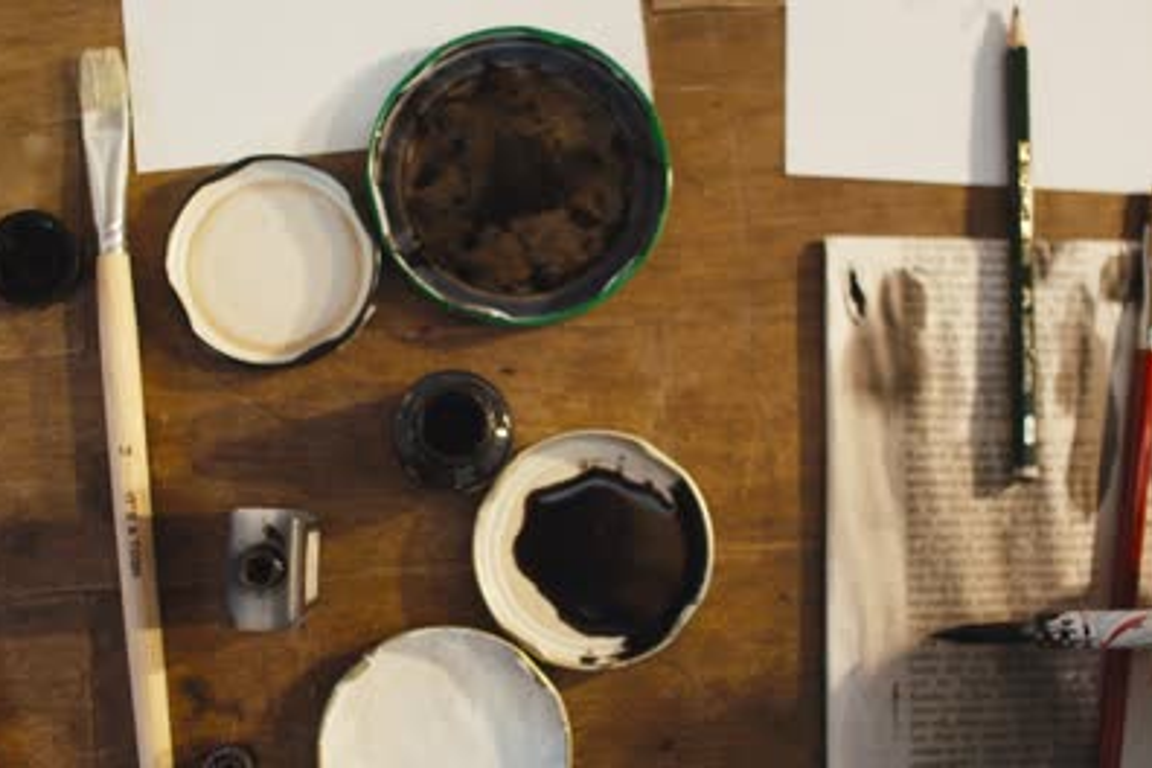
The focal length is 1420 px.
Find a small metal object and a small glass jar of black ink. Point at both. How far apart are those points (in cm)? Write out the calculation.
Small metal object: pixel (272, 568), depth ≈ 48.1 cm
Small glass jar of black ink: pixel (452, 432), depth ≈ 49.9 cm
Difference in the image plane ≈ 7.5 cm
Depth difference = 49.9 - 48.1 = 1.8 cm
Distance = √(difference in the image plane² + depth difference²) = √(7.5² + 1.8²) = 7.7 cm
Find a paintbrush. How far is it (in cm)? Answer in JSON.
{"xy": [1104, 629], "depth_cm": 49.2}
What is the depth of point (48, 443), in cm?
51.8
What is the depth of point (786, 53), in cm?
52.8
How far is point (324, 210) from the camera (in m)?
0.518
